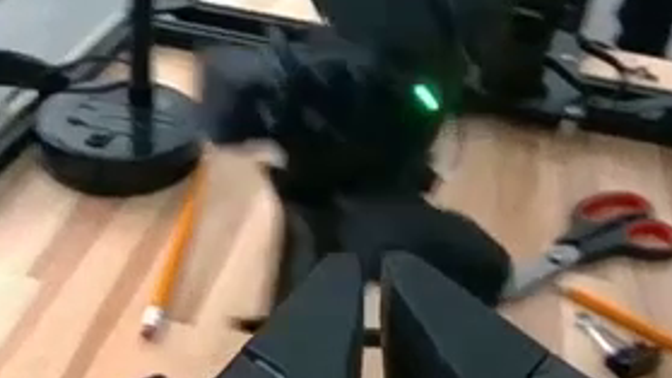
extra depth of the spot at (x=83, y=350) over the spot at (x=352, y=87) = 14 cm
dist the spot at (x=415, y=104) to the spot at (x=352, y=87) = 3 cm
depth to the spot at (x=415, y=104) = 32 cm
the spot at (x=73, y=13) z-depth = 271 cm
